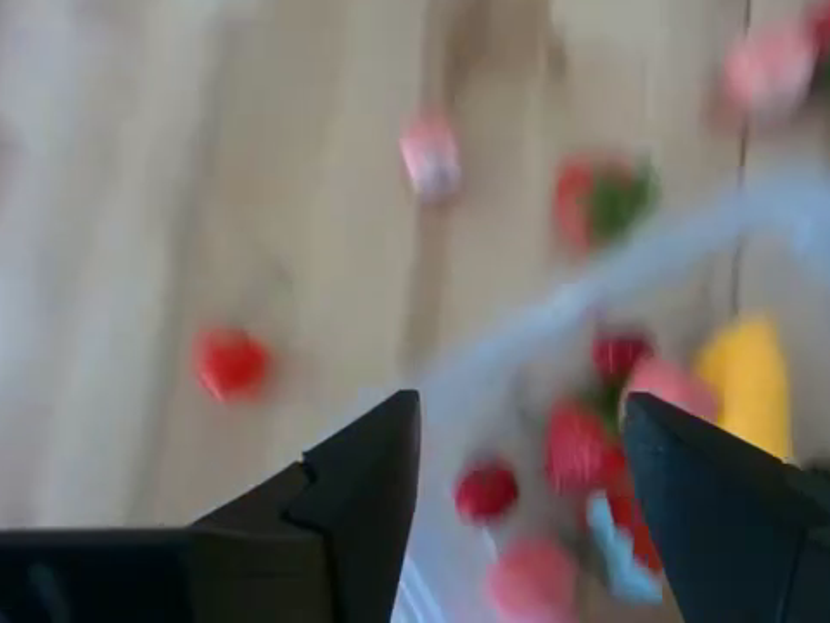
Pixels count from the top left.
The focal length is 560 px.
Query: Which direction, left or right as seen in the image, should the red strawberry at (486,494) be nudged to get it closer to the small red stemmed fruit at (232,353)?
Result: left
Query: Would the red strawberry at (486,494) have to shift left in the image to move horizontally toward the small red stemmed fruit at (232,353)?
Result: yes
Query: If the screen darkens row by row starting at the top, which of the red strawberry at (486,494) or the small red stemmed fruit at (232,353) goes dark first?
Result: the small red stemmed fruit
